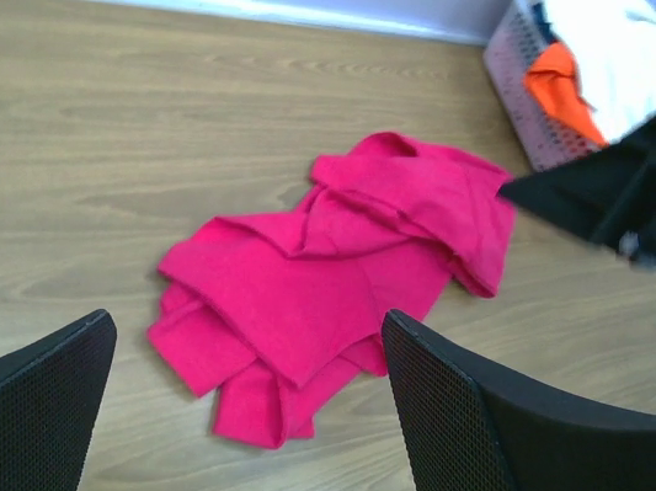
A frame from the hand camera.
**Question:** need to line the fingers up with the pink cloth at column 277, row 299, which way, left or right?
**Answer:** right

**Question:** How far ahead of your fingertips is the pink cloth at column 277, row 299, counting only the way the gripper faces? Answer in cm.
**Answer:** 15 cm

